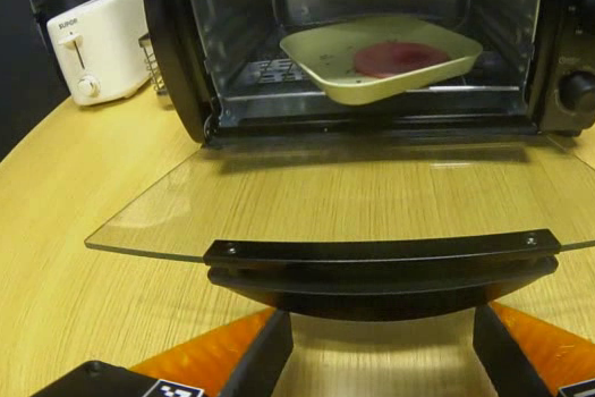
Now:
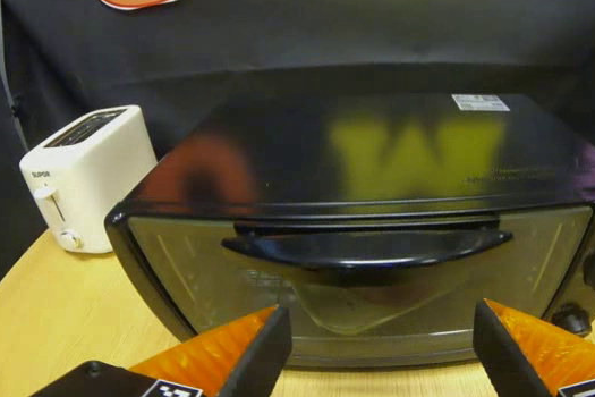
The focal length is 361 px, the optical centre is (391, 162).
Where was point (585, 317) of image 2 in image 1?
[585, 77]
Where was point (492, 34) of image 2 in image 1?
out of view
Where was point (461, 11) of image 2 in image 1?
out of view
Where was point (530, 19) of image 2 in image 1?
out of view
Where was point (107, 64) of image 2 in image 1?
out of view
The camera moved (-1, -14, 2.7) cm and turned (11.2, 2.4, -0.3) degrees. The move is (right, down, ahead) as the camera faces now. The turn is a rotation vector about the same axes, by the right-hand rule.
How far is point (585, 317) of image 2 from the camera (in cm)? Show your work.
Match in image 1: (585, 77)
Lens distortion: too large to triangulate
Estimated depth ~ 19.9 cm
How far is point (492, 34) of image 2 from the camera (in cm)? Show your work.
Match in image 1: out of view, so can't triangulate
Estimated depth ~ 53.3 cm
